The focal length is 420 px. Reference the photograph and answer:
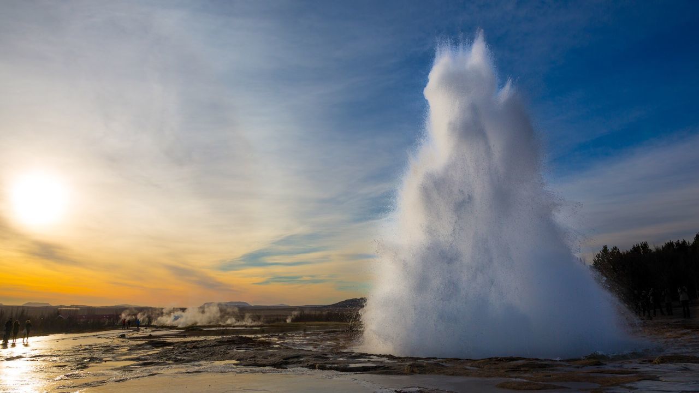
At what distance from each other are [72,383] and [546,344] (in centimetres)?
1965

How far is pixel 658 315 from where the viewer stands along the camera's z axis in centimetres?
5075

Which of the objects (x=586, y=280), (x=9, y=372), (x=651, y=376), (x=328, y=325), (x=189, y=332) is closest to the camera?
(x=651, y=376)

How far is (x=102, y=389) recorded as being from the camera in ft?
44.5

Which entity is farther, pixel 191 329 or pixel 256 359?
pixel 191 329

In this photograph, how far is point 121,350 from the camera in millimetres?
28688

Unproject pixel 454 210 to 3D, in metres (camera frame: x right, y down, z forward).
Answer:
(5.97, 0.79, 24.12)

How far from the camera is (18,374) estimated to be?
58.0ft

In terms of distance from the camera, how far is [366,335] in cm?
2716

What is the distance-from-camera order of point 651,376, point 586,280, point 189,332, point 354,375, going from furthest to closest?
point 189,332
point 586,280
point 354,375
point 651,376

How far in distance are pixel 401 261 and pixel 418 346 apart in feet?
15.7

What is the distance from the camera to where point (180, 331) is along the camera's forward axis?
5772 centimetres

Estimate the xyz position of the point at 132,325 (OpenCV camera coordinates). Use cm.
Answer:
(-3911, 2333, 7669)

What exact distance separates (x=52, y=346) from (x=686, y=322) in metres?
51.6

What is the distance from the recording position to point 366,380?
46.5 ft

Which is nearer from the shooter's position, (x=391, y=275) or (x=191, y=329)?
(x=391, y=275)

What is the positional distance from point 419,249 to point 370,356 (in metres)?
6.45

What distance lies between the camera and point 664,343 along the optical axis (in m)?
22.9

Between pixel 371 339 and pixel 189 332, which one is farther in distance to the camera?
pixel 189 332

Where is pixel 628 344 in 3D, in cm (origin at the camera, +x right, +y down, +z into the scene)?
(1372, 728, 2086)

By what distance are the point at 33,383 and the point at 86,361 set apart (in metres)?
8.05

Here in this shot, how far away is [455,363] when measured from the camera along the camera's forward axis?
17.7 m

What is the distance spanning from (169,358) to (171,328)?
158ft
